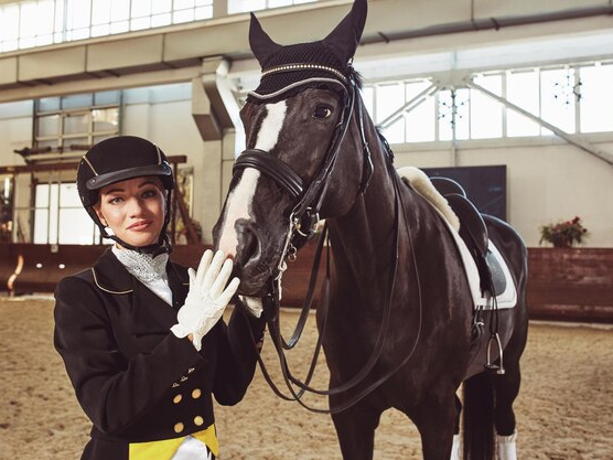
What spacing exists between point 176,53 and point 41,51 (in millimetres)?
4079

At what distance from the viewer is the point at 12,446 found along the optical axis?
9.91 feet

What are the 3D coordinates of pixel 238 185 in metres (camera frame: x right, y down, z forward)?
(-0.14, -0.09, 1.16)

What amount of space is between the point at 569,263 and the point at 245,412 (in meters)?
6.26

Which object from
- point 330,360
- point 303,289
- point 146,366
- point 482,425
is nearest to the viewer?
point 146,366

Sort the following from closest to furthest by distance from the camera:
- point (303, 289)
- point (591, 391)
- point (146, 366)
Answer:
point (146, 366) < point (591, 391) < point (303, 289)

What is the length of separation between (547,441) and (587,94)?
917 cm

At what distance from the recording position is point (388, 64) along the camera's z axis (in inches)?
461

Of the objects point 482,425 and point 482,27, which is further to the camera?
point 482,27

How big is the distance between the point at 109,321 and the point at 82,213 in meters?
14.4

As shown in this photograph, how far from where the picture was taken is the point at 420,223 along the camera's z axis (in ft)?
6.11

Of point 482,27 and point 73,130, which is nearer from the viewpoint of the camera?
point 482,27

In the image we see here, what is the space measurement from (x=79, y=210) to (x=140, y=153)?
1440 centimetres

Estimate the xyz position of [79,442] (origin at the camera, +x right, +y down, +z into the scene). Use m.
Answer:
(-1.24, 1.16, 3.09)

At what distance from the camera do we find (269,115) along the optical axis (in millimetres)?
1253

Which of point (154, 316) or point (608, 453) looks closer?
point (154, 316)

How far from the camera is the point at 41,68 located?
1398cm

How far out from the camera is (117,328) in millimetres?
1198

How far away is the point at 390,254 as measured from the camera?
1681 mm

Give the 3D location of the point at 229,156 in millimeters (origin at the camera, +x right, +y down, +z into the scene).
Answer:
(-1717, -1658, 12592)

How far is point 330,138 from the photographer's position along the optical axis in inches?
51.6

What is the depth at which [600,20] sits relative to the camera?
366 inches

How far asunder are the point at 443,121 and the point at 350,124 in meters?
10.7
